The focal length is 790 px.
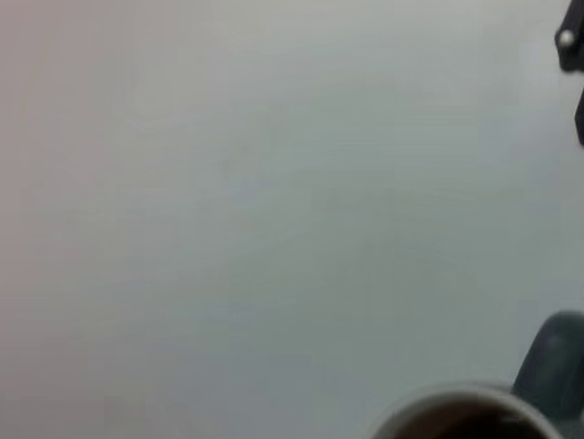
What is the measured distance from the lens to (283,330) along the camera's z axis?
1.268 feet

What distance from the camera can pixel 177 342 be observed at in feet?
1.35

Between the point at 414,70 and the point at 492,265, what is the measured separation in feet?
0.36

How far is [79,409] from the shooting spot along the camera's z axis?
0.43 meters

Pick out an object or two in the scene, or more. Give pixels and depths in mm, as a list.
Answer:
- squat dark grey ceramic mug (565, 360): 257 mm

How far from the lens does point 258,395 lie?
1.252 feet

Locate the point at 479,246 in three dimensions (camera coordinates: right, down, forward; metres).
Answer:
(0.085, 0.012, 0.356)

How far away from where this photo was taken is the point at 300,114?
1.385ft

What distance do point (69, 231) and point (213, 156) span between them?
0.335ft

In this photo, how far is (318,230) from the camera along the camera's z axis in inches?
15.56

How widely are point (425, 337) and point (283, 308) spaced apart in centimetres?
7.5

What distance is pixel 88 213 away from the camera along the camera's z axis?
468 mm

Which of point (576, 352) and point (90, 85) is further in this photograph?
point (90, 85)

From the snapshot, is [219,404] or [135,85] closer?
[219,404]

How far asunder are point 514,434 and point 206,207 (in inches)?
7.97

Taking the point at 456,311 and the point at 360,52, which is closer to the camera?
the point at 456,311

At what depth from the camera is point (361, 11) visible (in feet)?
1.39

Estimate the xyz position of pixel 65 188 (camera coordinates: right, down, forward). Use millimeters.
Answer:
(-136, -18, 482)
